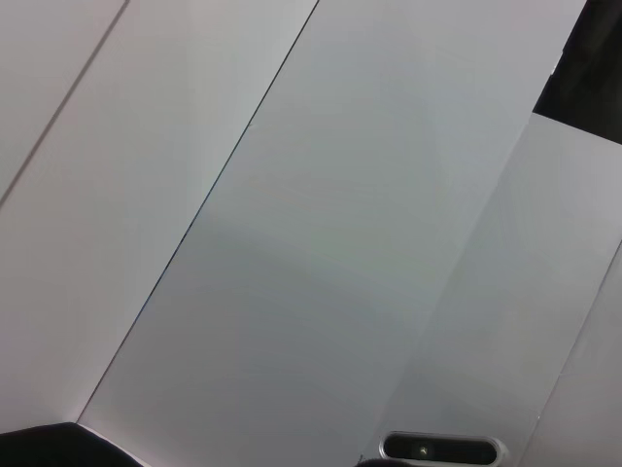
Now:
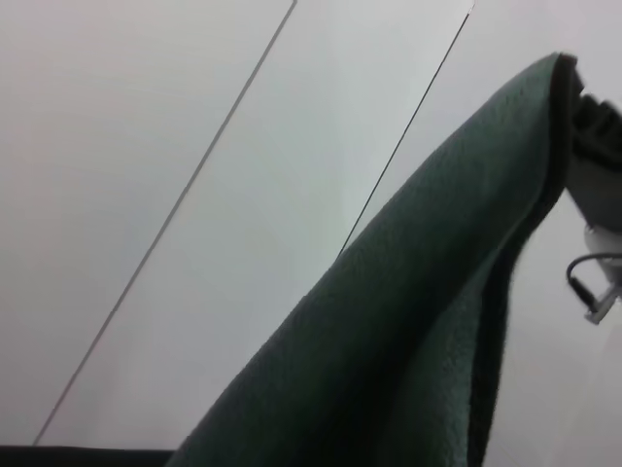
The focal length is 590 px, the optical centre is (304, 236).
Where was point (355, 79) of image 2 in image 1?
[207, 56]
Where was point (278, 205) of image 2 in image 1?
[121, 189]
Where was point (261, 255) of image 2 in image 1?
[102, 240]
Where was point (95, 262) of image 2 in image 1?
out of view
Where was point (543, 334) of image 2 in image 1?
[374, 310]
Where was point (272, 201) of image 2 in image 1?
[114, 186]
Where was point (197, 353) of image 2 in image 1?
[29, 345]
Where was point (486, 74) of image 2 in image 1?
[339, 53]
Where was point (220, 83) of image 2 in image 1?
[52, 70]
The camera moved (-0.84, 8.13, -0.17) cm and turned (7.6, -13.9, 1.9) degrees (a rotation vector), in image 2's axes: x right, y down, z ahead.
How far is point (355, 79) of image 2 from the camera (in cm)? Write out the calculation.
Same point in image 1: (207, 56)
Lens distortion: small
Corrected for the turn = (207, 56) rotated by (-7.6, 13.9, -1.9) degrees = (348, 141)
Parallax in y = 141 − 79 = 62 px
Pixels from centre = 141 − 236 = -95 px
Depth = (focal length × move down − pixels from centre × move ahead) ÷ parallax = (590 × 8.13 − (-95) × (-0.17)) ÷ 62 = (4796.7 − 16.15) ÷ 62 = 4780.55 ÷ 62 = 77.1 cm
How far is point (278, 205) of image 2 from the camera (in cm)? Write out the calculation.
Same point in image 1: (121, 189)
Lens distortion: small
Corrected for the turn = (121, 189) rotated by (-7.6, 13.9, -1.9) degrees = (270, 272)
Parallax in y = 272 − 205 = 67 px
Pixels from centre = 272 − 236 = 36 px
Depth = (focal length × move down − pixels from centre × move ahead) ÷ parallax = (590 × 8.13 − 36 × (-0.17)) ÷ 67 = (4796.7 − (-6.12)) ÷ 67 = 4802.82 ÷ 67 = 71.7 cm
